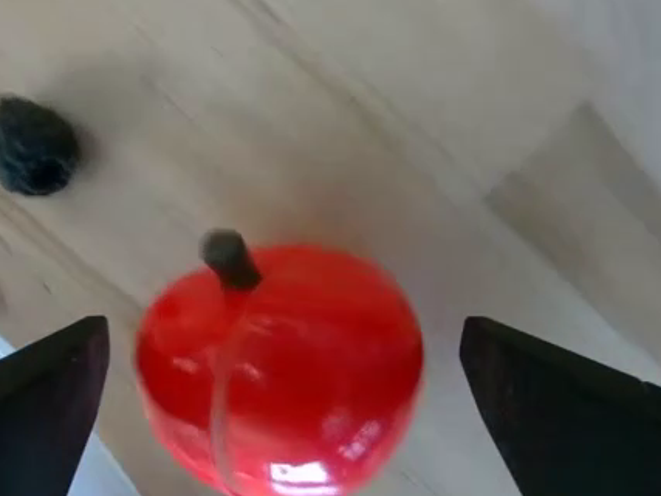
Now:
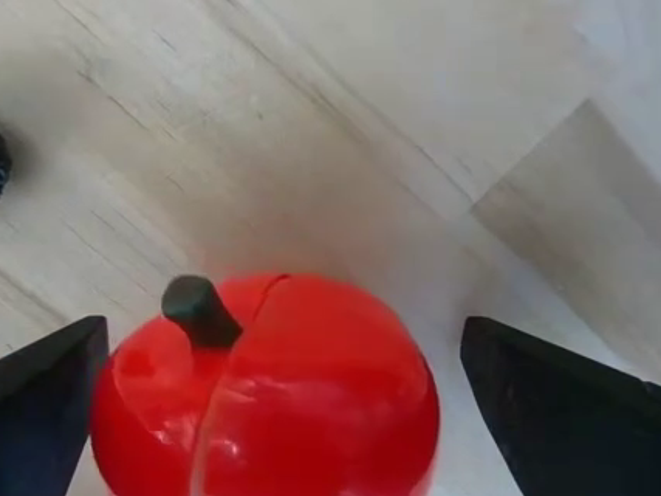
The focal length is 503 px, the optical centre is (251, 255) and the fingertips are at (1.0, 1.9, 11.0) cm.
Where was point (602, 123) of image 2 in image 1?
[600, 123]
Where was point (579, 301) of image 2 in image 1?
[582, 283]
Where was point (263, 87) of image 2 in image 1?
[300, 91]
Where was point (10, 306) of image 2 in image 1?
[72, 279]
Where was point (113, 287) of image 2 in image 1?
[162, 263]
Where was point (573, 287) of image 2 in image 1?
[577, 270]
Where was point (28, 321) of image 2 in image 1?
[87, 294]
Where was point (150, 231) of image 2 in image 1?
[196, 213]
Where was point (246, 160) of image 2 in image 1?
[284, 153]
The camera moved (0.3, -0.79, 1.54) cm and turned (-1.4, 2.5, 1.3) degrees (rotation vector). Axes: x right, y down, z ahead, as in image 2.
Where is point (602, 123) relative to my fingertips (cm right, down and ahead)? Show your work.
In image 1: (600, 123)
Lens distortion: small
Corrected for the turn = (600, 123) rotated by (1.4, -2.5, -1.3) degrees = (568, 106)
Disparity in x = 568 − 602 = -34 px
Pixels from centre = 568 − 251 = 317 px
Depth = (focal length × move right − pixels from centre × move ahead) ÷ disparity = (503 × 0.3 − 317 × 1.54) ÷ (-34) = (150.9 − 488.18) ÷ (-34) = -337.28 ÷ (-34) = 9.9 cm
Right of the camera = (x − centre x) × depth ÷ focal length = (602 − 251) × 9.9 ÷ 503 = 6.9 cm
Down from the camera = (y − centre y) × depth ÷ focal length = (123 − 255) × 9.9 ÷ 503 = -2.6 cm
Offset = (right, down, depth) − fingertips = (6.9, -2.6, 9.9) − (1.0, 1.9, 11.0) = (5.9, -4.5, -1.1) cm
Between the fingers? no
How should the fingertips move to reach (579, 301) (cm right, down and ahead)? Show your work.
In image 1: (582, 283)
Lens distortion: small
Corrected for the turn = (582, 283) rotated by (1.4, -2.5, -1.3) degrees = (552, 263)
Disparity in y = 263 − 301 = -38 px
Pixels from centre = 263 − 255 = 8 px
Depth = (focal length × move down − pixels from centre × move ahead) ÷ disparity = (503 × (-0.79) − 8 × 1.54) ÷ (-38) = (-397.37 − 12.32) ÷ (-38) = -409.69 ÷ (-38) = 10.8 cm
Right of the camera = (x − centre x) × depth ÷ focal length = (579 − 251) × 10.8 ÷ 503 = 7.0 cm
Down from the camera = (y − centre y) × depth ÷ focal length = (301 − 255) × 10.8 ÷ 503 = 1.0 cm
Offset = (right, down, depth) − fingertips = (7.0, 1.0, 10.8) − (1.0, 1.9, 11.0) = (6.0, -0.9, -0.2) cm
Between the fingers? no
